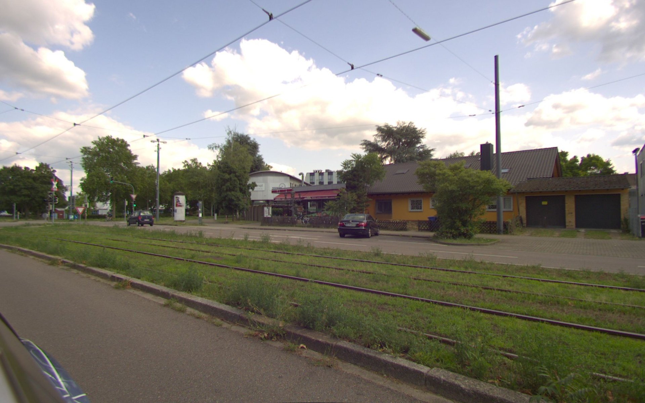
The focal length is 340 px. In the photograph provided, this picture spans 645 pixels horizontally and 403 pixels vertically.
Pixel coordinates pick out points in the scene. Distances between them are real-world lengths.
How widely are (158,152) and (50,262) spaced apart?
127ft

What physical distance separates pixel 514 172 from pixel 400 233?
1330 cm

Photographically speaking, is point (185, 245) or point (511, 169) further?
point (511, 169)

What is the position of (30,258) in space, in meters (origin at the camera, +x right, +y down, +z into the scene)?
(-8.92, 1.75, 10.43)

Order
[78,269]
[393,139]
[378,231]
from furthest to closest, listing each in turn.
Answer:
[393,139] > [378,231] > [78,269]

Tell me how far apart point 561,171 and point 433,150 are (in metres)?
29.8

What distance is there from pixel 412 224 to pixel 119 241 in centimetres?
2093

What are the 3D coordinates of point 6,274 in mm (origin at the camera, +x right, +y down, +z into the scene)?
(-7199, 1678, 7749)

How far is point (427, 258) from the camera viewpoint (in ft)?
31.9

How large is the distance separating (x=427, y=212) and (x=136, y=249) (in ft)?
85.0

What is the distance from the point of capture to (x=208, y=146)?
163 feet

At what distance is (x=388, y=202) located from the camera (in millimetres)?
35036

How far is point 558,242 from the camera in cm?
1660

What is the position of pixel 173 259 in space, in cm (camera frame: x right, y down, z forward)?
(-437, 173, 1016)

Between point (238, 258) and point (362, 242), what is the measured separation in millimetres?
8405

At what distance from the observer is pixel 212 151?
4963 cm

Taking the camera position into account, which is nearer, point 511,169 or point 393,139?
point 511,169

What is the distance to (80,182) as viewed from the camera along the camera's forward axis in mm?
68367

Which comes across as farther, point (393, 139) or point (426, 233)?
point (393, 139)

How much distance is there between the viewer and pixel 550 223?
23774 millimetres

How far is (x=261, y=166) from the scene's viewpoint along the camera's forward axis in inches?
2938

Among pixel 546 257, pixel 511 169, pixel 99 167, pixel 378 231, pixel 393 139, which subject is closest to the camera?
pixel 546 257

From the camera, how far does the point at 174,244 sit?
50.8 ft
